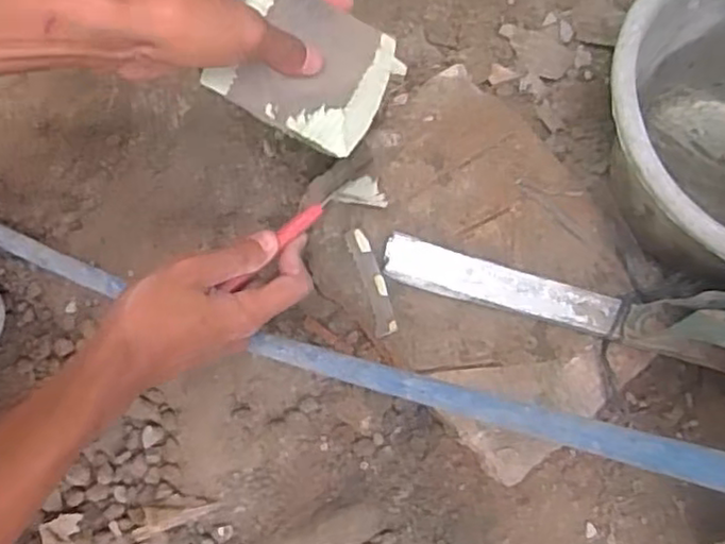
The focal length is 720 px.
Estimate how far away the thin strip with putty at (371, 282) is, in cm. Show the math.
Opposite edges: (355, 228), (388, 335)
True size ≈ 8.1 cm
Size in the image = √((388 - 355)² + (335 - 228)²) = 112 px
Depth = focal length · true size / size in the image = 720 · 8.1 / 112 = 52.1 cm
